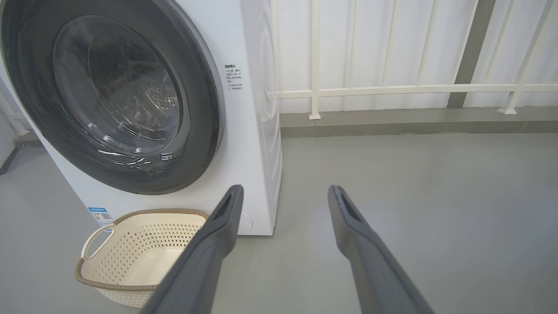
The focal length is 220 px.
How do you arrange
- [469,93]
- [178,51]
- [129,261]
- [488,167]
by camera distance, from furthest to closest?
[469,93]
[488,167]
[129,261]
[178,51]

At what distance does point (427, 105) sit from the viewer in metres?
1.304

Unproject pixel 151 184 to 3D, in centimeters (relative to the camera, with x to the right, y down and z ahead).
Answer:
(-30.4, 6.8, 50.9)

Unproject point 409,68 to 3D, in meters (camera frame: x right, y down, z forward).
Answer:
(0.716, -0.480, 1.154)

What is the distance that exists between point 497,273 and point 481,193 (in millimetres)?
344

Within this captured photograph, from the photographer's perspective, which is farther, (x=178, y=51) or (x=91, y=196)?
(x=91, y=196)

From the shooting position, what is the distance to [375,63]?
1144 mm

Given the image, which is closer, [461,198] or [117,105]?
[117,105]

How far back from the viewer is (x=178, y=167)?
0.474 metres

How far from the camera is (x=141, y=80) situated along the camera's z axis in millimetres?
438

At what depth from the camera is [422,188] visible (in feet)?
2.577

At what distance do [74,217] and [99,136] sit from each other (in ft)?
1.704

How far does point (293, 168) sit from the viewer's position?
0.976 meters

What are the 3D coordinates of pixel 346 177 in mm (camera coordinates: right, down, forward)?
(284, 87, 887)

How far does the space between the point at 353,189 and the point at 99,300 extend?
0.830m

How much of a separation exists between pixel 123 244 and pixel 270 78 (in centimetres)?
60.7

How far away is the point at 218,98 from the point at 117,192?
43.2 centimetres

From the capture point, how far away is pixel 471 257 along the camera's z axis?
20.77 inches

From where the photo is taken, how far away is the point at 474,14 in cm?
100.2

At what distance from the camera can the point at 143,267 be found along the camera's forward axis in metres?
0.589

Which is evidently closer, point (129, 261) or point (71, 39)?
point (71, 39)

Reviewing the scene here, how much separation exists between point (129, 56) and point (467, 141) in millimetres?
1428

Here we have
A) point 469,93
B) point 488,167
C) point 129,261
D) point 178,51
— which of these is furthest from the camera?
point 469,93
